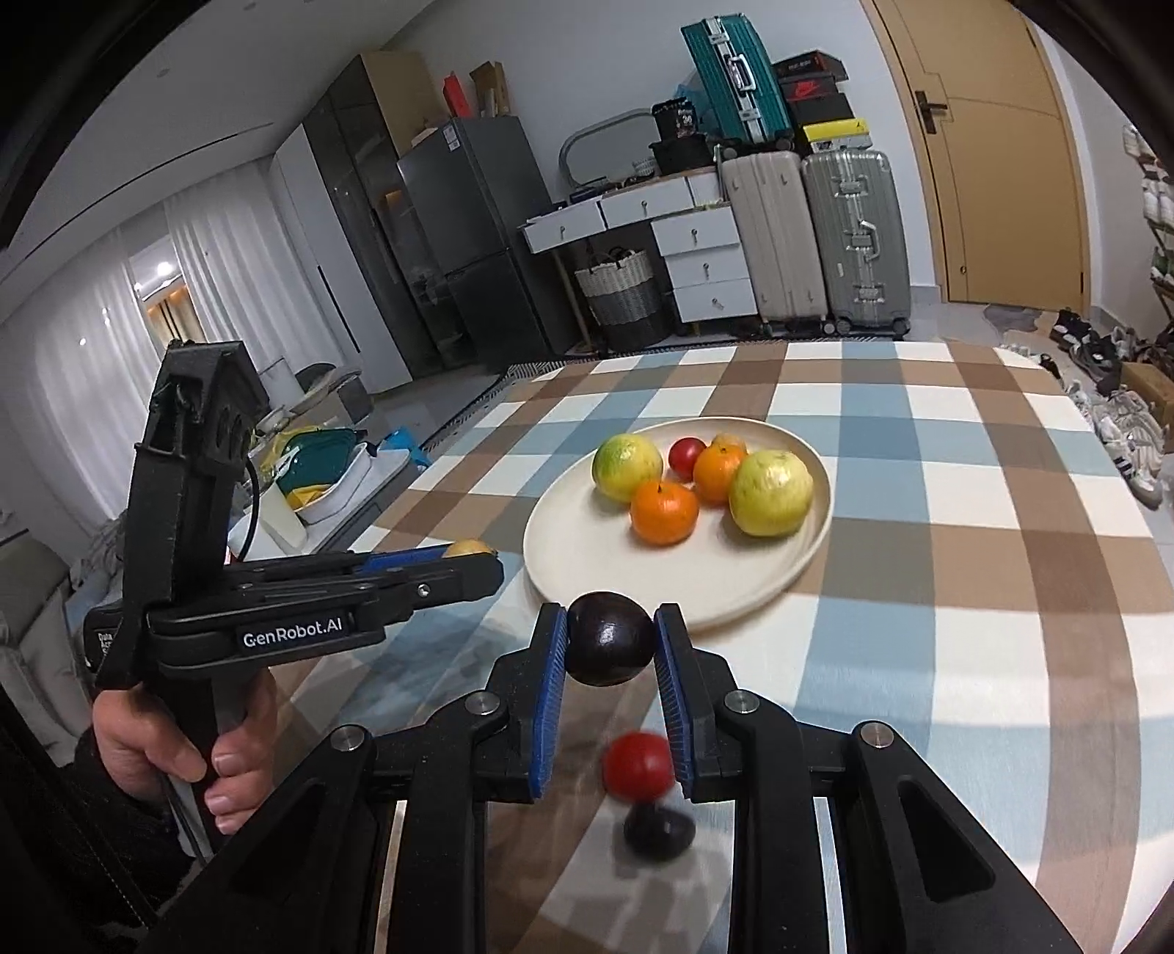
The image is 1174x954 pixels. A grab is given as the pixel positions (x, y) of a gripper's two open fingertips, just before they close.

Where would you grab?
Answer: [[622, 553], [708, 502]]

